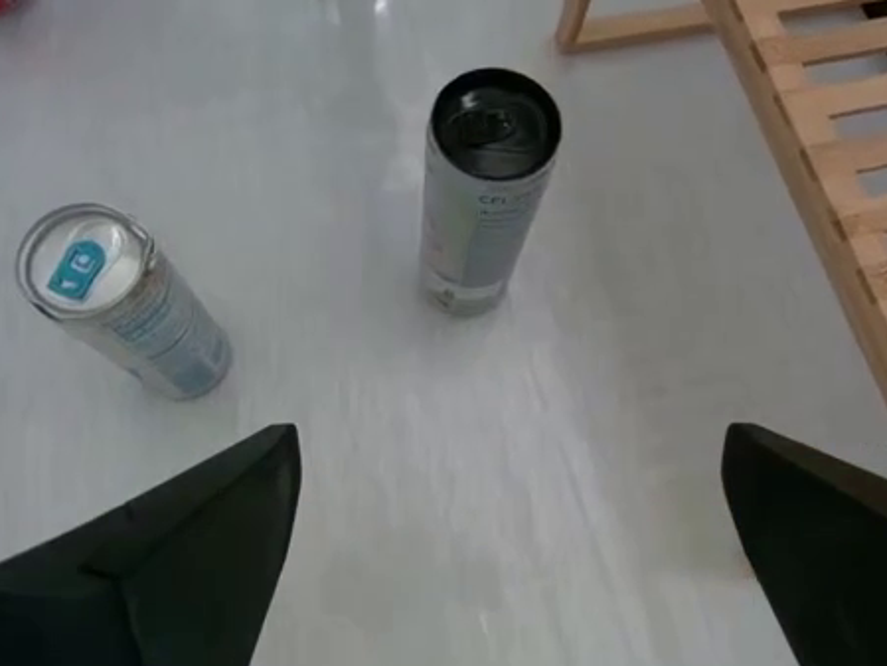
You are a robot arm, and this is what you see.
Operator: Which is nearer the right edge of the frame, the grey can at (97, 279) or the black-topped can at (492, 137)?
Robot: the black-topped can
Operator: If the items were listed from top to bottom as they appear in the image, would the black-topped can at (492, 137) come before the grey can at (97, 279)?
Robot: yes
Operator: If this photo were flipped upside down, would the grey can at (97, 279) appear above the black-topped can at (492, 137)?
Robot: yes
